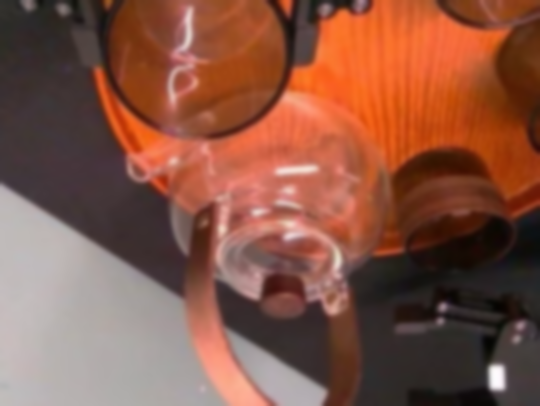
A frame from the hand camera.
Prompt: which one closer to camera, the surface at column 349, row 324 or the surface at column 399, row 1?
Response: surface at column 399, row 1

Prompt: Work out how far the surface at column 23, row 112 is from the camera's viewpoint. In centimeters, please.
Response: 33.0

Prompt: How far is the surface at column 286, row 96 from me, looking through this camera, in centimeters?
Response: 30.2

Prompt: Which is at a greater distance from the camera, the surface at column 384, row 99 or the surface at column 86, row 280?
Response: surface at column 86, row 280

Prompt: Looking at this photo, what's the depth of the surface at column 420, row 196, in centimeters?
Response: 33.9

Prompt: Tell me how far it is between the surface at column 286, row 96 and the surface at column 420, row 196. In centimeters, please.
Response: 11.4

